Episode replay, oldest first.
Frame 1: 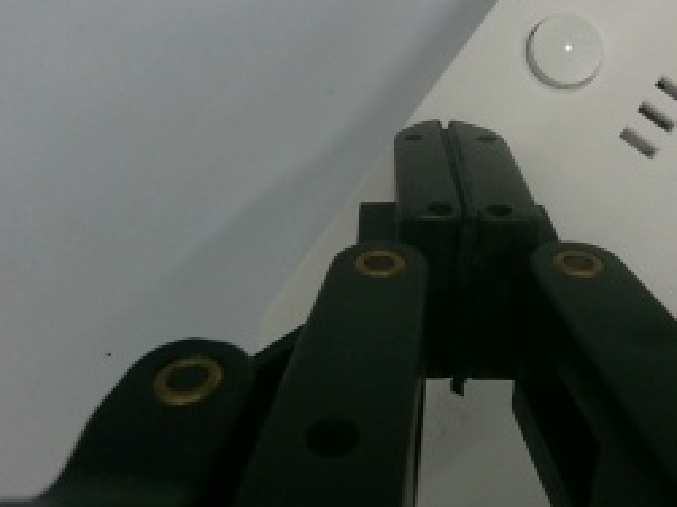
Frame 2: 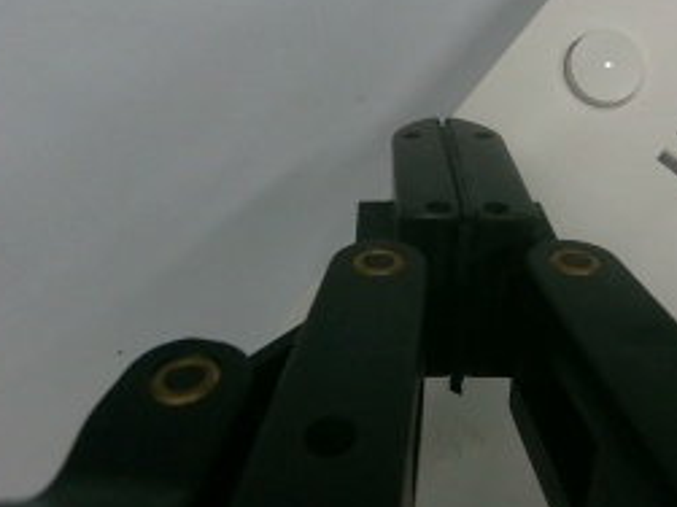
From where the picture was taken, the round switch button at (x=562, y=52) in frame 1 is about 11.5 centimeters away.
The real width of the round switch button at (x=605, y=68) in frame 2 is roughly 1.5 centimeters.
